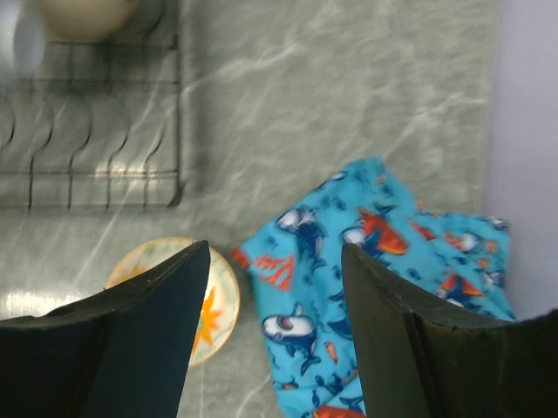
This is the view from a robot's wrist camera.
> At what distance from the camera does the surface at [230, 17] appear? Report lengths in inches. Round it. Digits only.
15
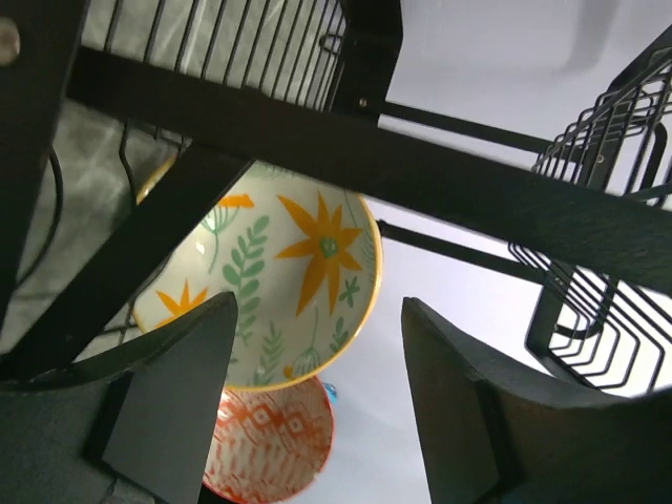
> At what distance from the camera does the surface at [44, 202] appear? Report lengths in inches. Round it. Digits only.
6
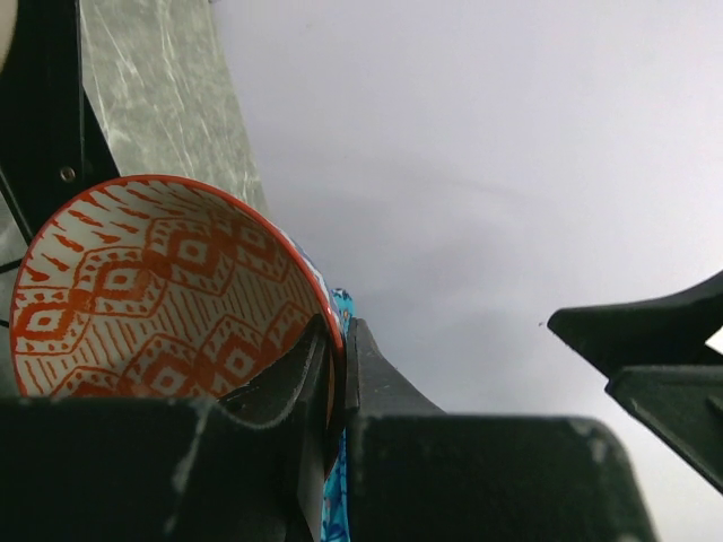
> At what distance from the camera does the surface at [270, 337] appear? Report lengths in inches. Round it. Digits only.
6
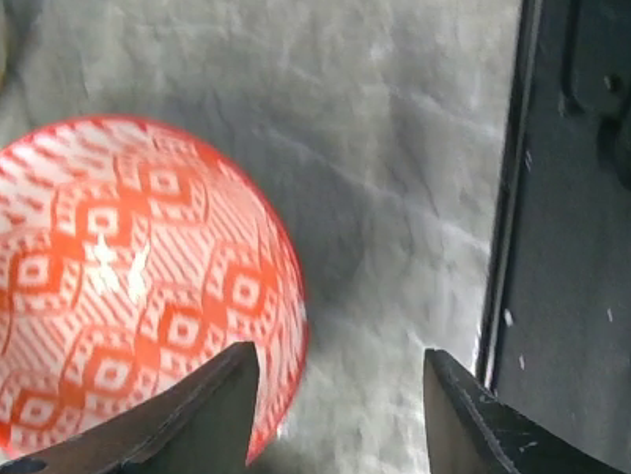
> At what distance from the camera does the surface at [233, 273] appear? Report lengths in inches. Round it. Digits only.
9
